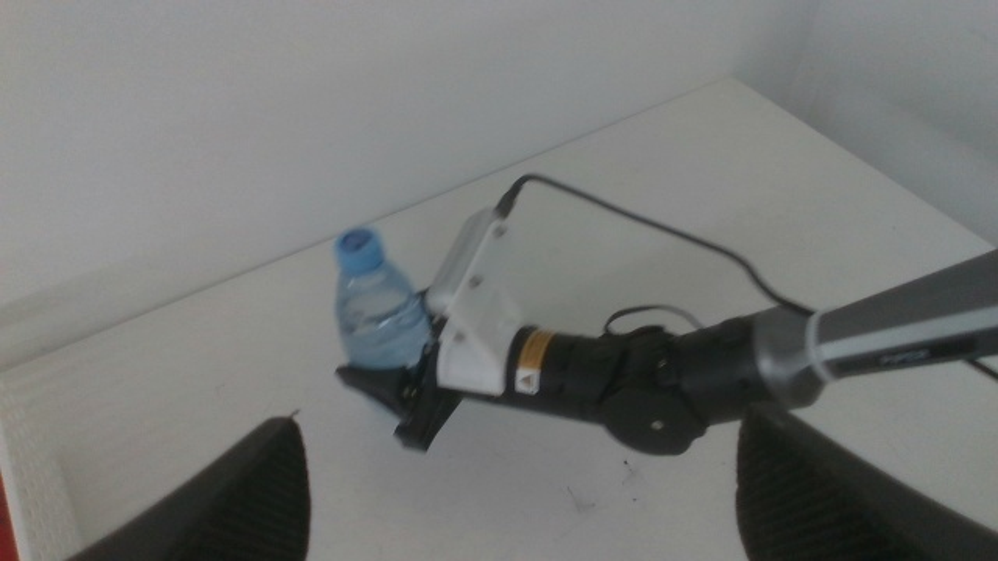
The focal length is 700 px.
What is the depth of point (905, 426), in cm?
56.7
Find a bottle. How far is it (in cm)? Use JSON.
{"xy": [379, 312], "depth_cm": 45.5}
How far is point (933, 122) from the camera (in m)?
0.839
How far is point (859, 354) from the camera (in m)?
0.343
